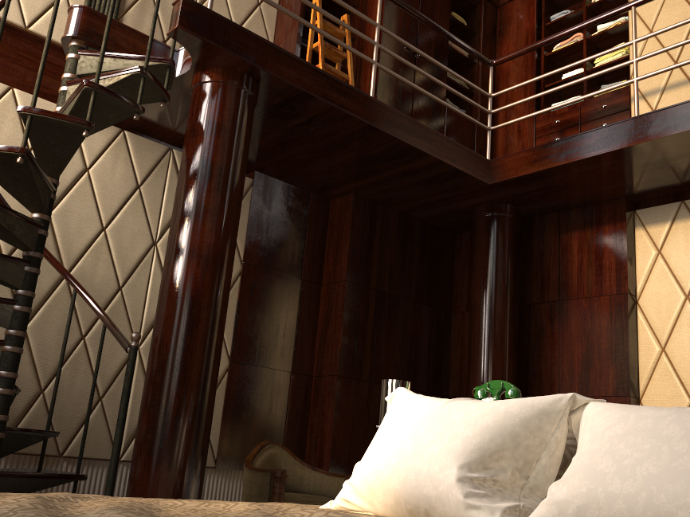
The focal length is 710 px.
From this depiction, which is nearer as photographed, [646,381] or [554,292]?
[646,381]

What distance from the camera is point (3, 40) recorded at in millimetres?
3648

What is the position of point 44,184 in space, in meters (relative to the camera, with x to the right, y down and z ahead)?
(-1.24, -0.31, 2.90)

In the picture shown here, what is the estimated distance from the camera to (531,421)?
4.47 ft

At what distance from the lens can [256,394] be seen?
426cm

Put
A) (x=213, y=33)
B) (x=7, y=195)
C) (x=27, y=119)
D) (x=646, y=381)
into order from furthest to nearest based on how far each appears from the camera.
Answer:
(x=646, y=381) > (x=7, y=195) > (x=213, y=33) > (x=27, y=119)

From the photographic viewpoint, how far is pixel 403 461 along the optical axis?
1.42 metres

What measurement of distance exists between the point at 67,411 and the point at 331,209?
217 cm

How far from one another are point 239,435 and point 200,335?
1344mm

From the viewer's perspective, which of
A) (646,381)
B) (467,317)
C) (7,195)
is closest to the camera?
(7,195)

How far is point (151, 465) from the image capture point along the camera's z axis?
2.83m

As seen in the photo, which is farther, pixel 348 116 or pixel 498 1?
pixel 498 1

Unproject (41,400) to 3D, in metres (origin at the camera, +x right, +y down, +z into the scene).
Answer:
(-1.48, 0.69, 3.42)

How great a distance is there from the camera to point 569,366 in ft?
14.4

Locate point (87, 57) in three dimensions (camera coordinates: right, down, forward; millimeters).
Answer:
(-1173, -914, 3191)

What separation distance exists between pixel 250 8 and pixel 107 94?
2.13m

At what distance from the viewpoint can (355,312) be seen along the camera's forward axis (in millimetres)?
4568

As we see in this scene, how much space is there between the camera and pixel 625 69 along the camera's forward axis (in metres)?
5.06

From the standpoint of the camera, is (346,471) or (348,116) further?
(346,471)

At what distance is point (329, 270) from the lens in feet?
15.5

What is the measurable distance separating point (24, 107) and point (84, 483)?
190 cm

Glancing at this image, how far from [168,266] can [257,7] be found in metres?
2.37

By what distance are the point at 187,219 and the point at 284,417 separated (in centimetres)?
174
